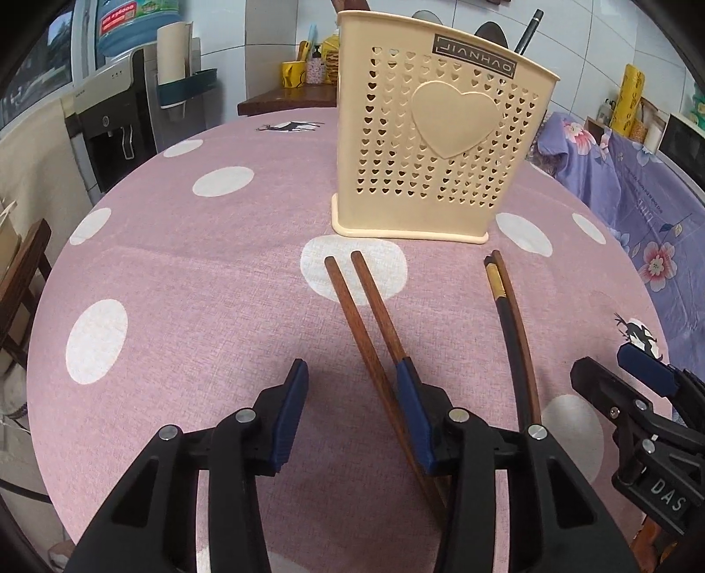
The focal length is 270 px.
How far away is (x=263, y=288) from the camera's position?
158mm

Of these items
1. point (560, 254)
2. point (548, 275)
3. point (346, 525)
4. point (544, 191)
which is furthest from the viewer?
point (544, 191)

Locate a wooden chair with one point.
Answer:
(26,273)

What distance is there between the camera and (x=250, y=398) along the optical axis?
116 mm

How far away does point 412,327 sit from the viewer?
14.9cm

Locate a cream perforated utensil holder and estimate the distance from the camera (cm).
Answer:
[440, 145], 13.9 cm

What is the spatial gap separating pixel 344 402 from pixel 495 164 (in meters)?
0.174

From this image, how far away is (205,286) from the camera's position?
0.156 meters

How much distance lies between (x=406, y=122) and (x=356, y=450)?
0.558 ft

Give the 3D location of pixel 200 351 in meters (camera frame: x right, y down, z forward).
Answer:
(-0.083, 0.030, 0.128)

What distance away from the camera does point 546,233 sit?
0.238 m

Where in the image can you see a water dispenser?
(114, 123)

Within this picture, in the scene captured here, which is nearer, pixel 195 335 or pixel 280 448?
pixel 280 448

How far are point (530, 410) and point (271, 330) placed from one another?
0.151 meters

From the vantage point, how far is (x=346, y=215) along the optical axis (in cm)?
18.5

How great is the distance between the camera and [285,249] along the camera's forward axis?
0.181 m

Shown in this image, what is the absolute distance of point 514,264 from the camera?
195 mm

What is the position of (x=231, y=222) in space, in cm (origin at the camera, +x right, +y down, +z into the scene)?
(-9.9, -5.9, 19.8)

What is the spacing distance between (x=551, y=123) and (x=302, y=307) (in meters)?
0.826

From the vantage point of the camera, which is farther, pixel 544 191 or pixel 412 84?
pixel 544 191

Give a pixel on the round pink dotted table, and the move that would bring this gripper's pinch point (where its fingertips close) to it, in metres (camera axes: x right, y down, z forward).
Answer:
(198,286), offset (-0.100, -0.041, 0.024)
